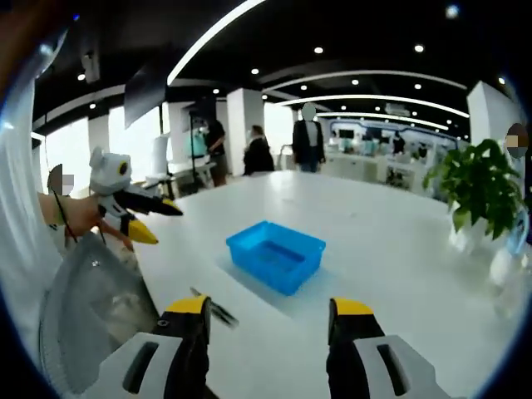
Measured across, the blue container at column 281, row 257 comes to 181 mm.
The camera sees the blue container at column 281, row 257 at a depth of 374 mm.
